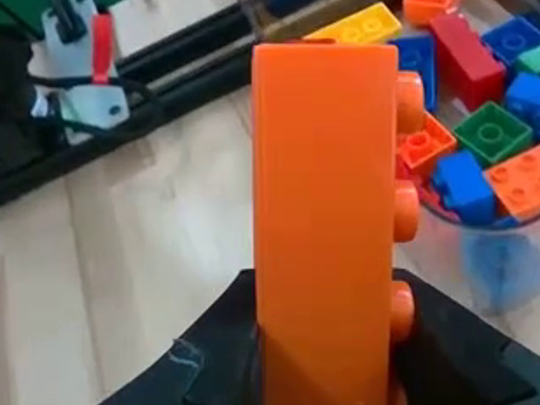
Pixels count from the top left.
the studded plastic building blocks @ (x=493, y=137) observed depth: 32.7 centimetres
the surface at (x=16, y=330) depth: 37.2 centimetres
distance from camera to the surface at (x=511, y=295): 28.7 centimetres
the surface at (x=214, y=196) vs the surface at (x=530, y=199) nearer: The surface at (x=530, y=199)
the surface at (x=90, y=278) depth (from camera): 37.9 centimetres
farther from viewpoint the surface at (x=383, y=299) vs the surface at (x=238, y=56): The surface at (x=238, y=56)
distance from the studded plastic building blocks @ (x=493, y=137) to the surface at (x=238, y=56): 20.7 centimetres
